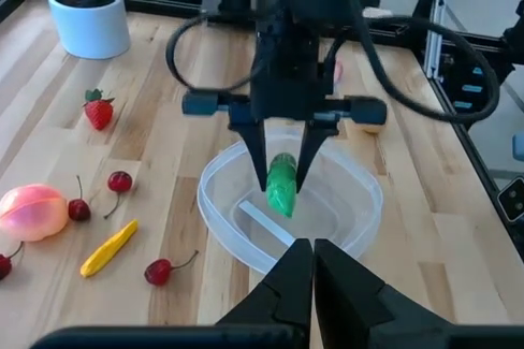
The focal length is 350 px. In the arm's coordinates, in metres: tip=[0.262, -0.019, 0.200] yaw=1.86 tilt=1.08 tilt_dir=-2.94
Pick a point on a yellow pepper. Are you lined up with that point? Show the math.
Yellow pepper: pixel (108, 247)
Where the gripper would land, going straight down: below the picture
Error right in the picture ~ -0.149 m
Error up in the picture ~ 0.124 m
Picture right, in the arm's axes = (cos(yaw), sin(yaw)) = (cos(1.86), sin(1.86)) = (-0.285, 0.958)
Picture up, in the arm's axes = (-sin(yaw), cos(yaw)) = (-0.958, -0.285)
Move = error right * picture right + error up * picture up = -0.149 * (-0.285, 0.958) + 0.124 * (-0.958, -0.285) = (-0.076, -0.178) m
Target = tip + move = (0.262, -0.019) + (-0.076, -0.178) = (0.186, -0.197) m
Distance to move = sqrt((-0.076)**2 + (-0.178)**2) = 0.194 m
Lined up (within 0.02 m)? 0.194 >= 0.02, so no
